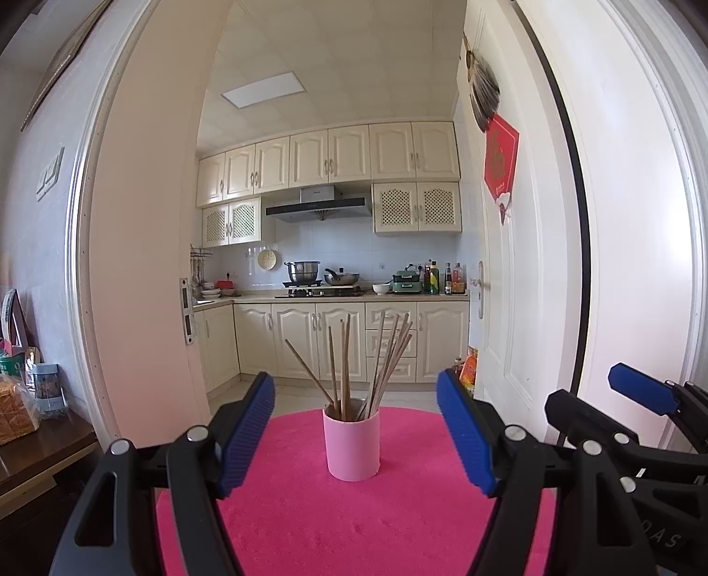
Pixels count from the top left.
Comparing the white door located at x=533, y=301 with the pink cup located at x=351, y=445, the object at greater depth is the white door.
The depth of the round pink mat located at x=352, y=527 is 26 cm.
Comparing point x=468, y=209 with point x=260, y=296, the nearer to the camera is point x=468, y=209.
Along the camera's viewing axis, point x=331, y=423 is 35 cm out.
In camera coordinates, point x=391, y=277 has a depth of 267 cm.
